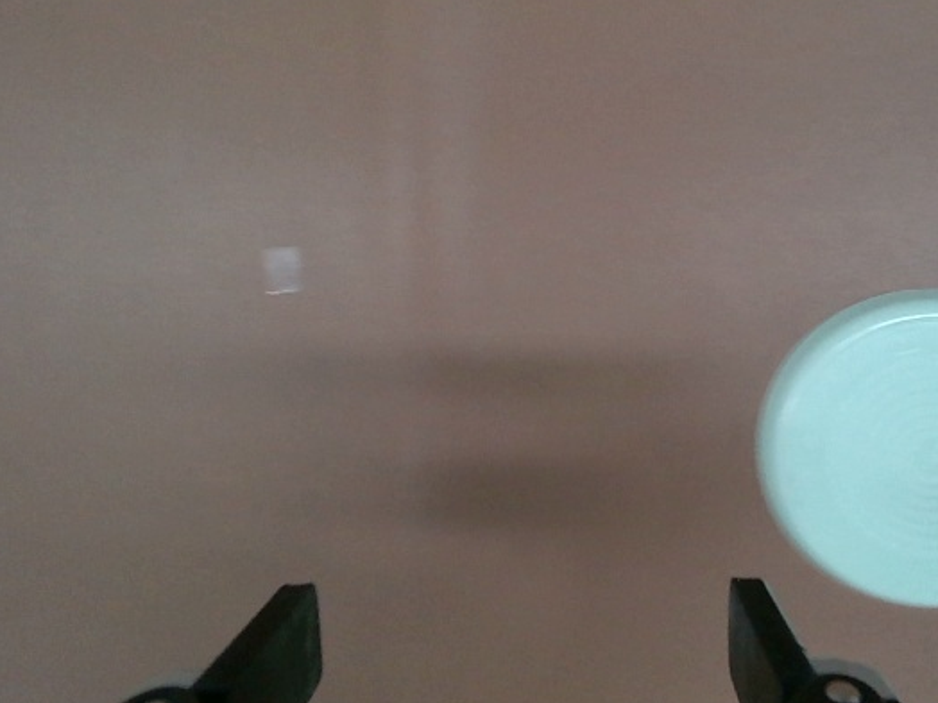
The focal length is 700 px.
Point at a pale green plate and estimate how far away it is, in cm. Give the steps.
Location: (929, 431)
Opposite edges: (930, 292), (930, 605)
Apparent span = 605 − 292 = 313 px
Physical span ≈ 16.9 cm
Distance = focal length × physical span ÷ apparent span = 700 × 16.9 ÷ 313 = 37.8 cm
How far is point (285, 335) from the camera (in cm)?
45.8
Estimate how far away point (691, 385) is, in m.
0.411
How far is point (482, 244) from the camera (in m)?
0.430
